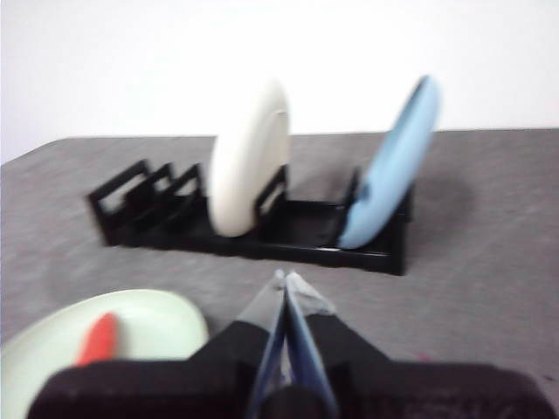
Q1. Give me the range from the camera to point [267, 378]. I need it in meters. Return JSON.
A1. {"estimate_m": 0.092}

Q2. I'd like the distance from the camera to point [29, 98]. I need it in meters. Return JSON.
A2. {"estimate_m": 0.970}

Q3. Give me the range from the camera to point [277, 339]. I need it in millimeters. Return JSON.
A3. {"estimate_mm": 105}

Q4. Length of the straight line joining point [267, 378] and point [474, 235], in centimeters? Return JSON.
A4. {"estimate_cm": 42.7}

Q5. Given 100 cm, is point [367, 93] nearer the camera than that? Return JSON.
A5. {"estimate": true}

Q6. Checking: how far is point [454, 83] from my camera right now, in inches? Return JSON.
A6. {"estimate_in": 27.1}

